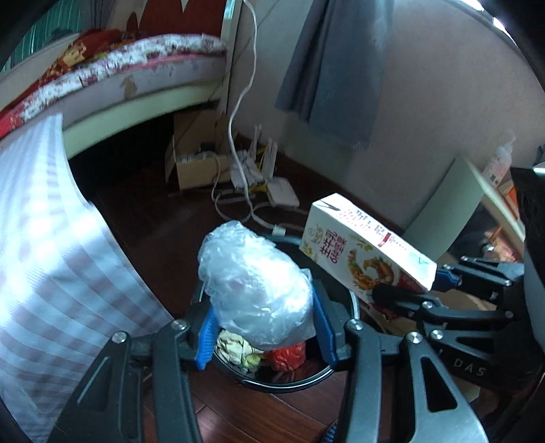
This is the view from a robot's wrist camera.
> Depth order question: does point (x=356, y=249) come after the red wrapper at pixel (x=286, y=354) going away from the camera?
No
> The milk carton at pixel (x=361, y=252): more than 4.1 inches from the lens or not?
Yes
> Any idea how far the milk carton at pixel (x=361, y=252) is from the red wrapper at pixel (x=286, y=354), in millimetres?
Roughly 267 millimetres
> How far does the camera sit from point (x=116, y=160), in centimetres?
Roughly 70.7 centimetres
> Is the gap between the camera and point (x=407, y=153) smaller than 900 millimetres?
Yes
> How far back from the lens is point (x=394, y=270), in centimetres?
Roughly 11.9 centimetres
